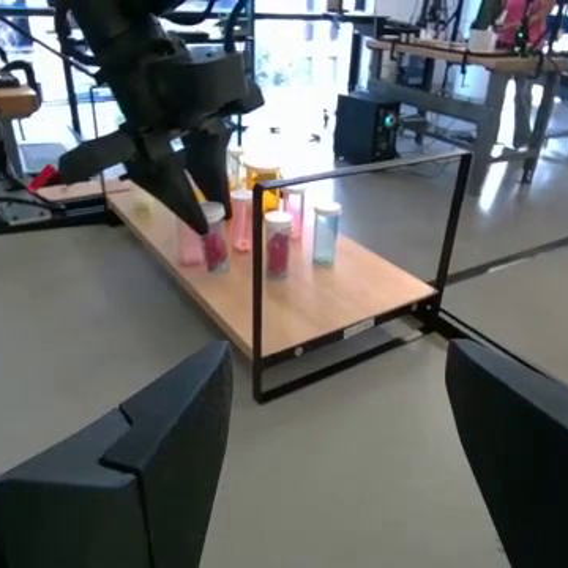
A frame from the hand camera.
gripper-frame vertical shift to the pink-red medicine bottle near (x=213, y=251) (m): down 0.09
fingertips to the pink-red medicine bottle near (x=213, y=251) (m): 0.40
